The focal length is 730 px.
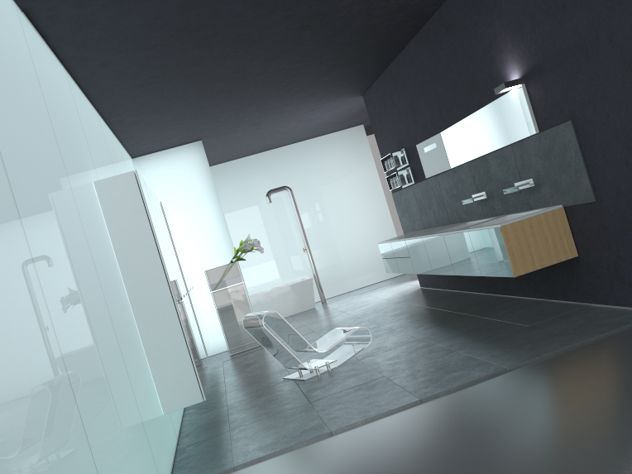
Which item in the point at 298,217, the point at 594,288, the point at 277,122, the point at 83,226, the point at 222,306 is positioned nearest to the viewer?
the point at 83,226

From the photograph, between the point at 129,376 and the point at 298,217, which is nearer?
the point at 129,376

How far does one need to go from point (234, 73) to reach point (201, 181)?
4.26 meters

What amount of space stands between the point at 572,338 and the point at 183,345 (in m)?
3.49

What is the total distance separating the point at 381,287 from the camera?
16224 mm

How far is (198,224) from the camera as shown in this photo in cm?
1329

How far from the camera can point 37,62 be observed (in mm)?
5654

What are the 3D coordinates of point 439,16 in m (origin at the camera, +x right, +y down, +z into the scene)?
(1.56, -2.78, 9.12)

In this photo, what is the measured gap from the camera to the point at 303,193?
17.5 m

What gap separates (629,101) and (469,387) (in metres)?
2.67

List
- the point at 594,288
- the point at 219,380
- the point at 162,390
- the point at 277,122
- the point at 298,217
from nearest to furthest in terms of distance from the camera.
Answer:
1. the point at 162,390
2. the point at 594,288
3. the point at 219,380
4. the point at 277,122
5. the point at 298,217

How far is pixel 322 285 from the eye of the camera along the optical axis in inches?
686

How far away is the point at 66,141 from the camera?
5.90 meters

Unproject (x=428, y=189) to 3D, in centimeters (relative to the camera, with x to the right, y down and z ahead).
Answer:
(178, -75, 1157)

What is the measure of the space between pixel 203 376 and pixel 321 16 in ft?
13.2

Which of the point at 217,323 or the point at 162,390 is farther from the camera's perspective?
the point at 217,323

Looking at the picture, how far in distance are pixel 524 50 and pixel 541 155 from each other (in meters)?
1.09

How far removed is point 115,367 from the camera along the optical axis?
5.00 m

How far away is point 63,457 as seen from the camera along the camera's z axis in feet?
10.2

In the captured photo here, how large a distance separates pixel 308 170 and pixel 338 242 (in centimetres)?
186

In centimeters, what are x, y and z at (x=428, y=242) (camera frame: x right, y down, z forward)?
(153, 8, 985)

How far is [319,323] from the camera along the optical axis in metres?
13.2

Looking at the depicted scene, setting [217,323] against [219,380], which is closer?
[219,380]
